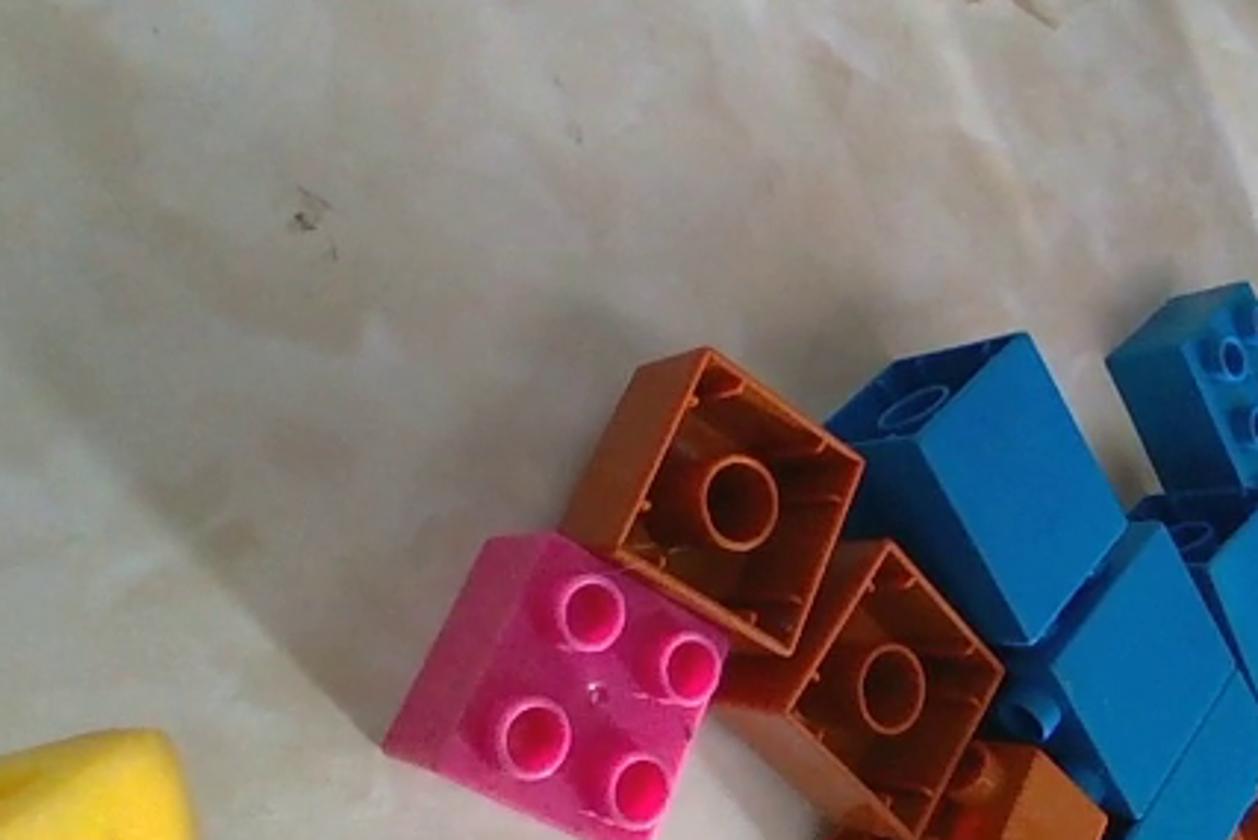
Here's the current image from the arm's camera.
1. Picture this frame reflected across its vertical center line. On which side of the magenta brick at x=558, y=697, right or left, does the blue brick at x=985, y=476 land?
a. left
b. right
a. left
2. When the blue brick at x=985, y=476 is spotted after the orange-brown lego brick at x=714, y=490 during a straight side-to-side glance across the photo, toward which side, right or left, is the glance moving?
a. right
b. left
a. right
